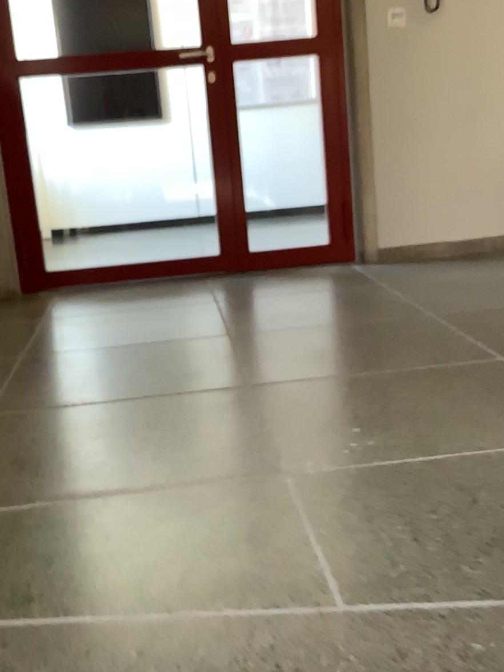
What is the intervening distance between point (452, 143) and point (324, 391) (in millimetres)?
2485

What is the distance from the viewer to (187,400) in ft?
8.09

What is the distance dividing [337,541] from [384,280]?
245 cm

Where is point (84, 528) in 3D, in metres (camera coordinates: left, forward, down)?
(0.31, 1.73, 0.36)

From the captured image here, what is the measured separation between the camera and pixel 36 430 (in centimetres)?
232

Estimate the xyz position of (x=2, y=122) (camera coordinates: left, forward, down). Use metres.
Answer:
(1.17, 4.29, -1.00)

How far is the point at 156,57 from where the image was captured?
14.4 feet

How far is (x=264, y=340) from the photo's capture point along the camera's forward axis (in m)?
3.04

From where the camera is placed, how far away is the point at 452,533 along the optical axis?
1582 mm

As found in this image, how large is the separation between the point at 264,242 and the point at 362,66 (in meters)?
1.01

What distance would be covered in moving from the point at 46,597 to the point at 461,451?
2.99 feet

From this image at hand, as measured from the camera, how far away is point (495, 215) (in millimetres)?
4603

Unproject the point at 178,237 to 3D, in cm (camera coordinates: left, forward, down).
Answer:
(37, 468, -50)

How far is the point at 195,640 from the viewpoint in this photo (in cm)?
133

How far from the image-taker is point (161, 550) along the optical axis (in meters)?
1.62

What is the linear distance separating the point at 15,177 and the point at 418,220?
197 cm

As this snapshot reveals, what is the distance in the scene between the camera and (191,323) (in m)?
3.41

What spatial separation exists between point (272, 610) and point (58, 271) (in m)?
3.31
